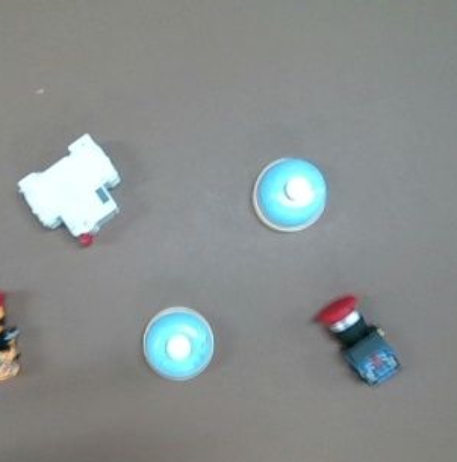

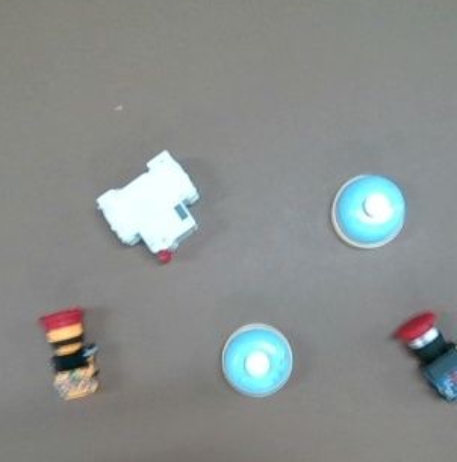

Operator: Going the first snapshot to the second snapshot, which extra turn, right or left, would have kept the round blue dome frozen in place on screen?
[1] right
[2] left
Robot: [1]
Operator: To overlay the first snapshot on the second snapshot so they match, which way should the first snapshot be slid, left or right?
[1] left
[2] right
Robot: [2]
